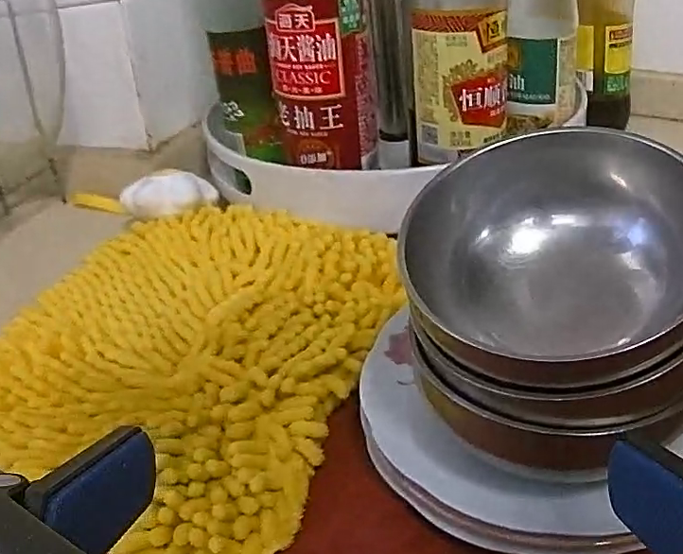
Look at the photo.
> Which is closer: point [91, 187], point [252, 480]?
point [252, 480]
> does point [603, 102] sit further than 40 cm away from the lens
yes
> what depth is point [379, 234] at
roughly 41.6 cm
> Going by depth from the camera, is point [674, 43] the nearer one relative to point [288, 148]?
no
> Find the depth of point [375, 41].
roughly 43.0 cm
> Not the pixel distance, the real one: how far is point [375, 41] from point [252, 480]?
roughly 28.4 cm
